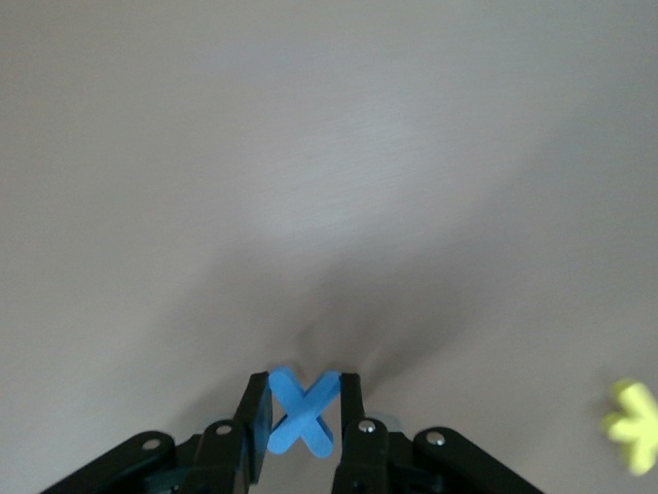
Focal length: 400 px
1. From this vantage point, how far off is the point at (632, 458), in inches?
6 in
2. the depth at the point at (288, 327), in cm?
17 cm
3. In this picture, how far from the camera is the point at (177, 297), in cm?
17 cm
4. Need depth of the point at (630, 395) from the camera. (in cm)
16 cm
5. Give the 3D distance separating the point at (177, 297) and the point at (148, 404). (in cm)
5 cm
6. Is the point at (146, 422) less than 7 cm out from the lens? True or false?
False
